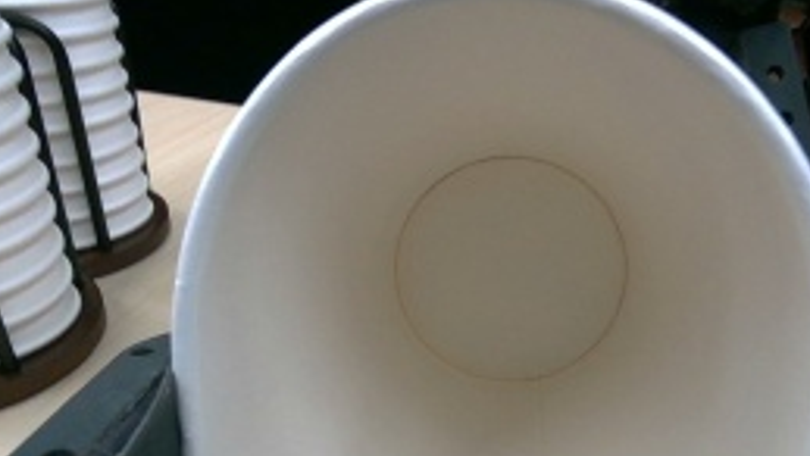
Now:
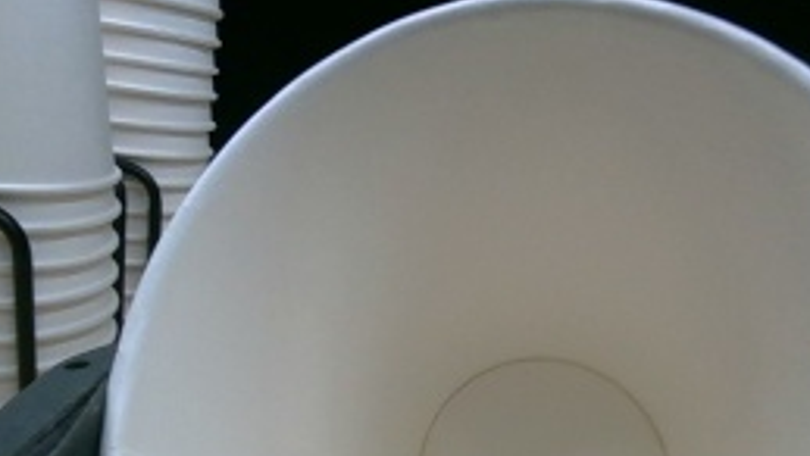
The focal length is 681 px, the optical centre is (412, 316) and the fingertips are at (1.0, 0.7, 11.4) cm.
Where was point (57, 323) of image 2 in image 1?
out of view
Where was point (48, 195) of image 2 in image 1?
out of view
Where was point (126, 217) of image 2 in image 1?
[32, 79]
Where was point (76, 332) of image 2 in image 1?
[12, 212]
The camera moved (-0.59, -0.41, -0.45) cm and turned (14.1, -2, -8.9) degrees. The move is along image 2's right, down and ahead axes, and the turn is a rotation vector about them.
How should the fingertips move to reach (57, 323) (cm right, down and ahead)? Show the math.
Same point in image 1: out of view, so can't triangulate
Estimated depth ~ 26.1 cm
Right of the camera = (x - centre x) * depth / focal length = (57 - 412) * 26.1 / 681 = -13.6 cm
Down from the camera = (y - centre y) * depth / focal length = (323 - 316) * 26.1 / 681 = 0.3 cm
From the fingertips = (right, down, depth) - fingertips = (-13.6, 0.3, 26.1) - (1.0, 0.7, 11.4) = (-14.6, -0.4, 14.7) cm
Would the fingertips close on that exact spot? no
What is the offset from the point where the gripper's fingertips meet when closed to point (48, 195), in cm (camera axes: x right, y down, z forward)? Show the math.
Same point in image 1: out of view, so can't triangulate
Estimated depth ~ 24.2 cm
Right of the camera ~ -13.1 cm
Down from the camera ~ -4.3 cm
From the fingertips = (right, down, depth) - fingertips = (-13.1, -4.3, 24.2) - (1.0, 0.7, 11.4) = (-14.1, -5.0, 12.8) cm
Would the fingertips close on that exact spot? no
